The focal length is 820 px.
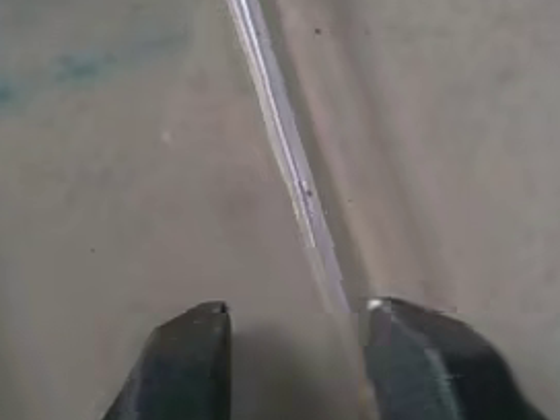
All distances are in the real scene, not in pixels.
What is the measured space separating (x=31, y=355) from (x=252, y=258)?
0.031 meters

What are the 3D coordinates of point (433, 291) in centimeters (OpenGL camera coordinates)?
(2.0, -1.1, -10.7)

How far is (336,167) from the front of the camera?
0.370ft

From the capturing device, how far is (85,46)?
117 mm

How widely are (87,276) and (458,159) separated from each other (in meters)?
0.053

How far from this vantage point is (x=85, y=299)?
0.103 m

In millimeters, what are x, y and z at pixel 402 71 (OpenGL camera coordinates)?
(17, 20, -119)

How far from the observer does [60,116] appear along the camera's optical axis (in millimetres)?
113

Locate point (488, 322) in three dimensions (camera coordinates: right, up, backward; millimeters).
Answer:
(27, -15, -106)

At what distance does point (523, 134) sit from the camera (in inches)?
4.59

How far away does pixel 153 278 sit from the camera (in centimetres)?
10.5

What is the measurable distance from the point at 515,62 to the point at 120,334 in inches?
2.68

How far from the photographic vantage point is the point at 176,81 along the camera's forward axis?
11.6cm

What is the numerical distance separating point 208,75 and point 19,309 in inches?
1.65

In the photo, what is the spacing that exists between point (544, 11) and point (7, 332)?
89mm

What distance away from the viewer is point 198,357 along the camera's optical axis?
81mm

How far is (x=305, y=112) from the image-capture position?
11.5 cm
